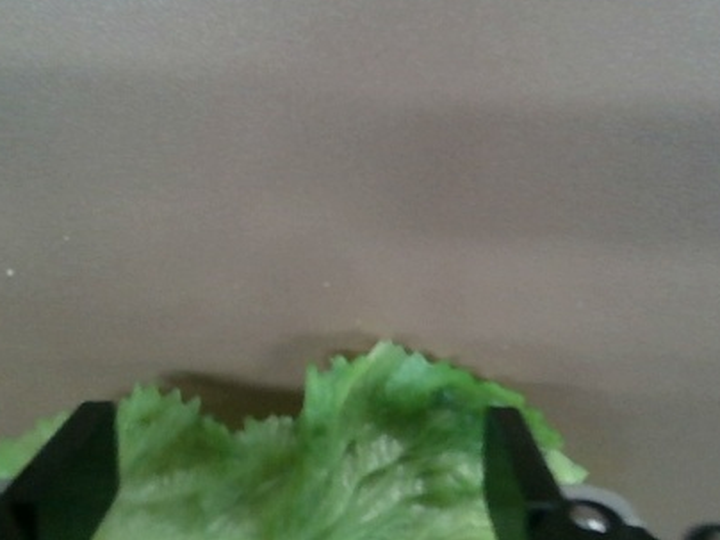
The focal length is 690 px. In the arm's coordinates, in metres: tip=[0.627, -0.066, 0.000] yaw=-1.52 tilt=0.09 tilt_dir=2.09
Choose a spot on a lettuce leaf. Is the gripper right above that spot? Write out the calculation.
Lettuce leaf: at (312, 501)
Spot straight below the gripper: (306, 426)
Offset right in the image: about 0.003 m
Offset up in the image: about -0.010 m
Image right, in the arm's axes = (cos(yaw), sin(yaw)) = (cos(-1.52), sin(-1.52)) = (0.051, -0.999)
Image up, in the arm's axes = (-sin(yaw), cos(yaw)) = (0.999, 0.051)
Move = offset right * image right + offset up * image up = 0.003 * (0.051, -0.999) + (-0.010) * (0.999, 0.051) = (-0.010, -0.004) m
New position = tip + move = (0.627, -0.066) + (-0.010, -0.004) = (0.617, -0.070) m
Length of the move = sqrt((-0.010)^2 + (-0.004)^2) = 0.011 m
Lined up (within 0.02 m)? 0.011 < 0.02, so yes
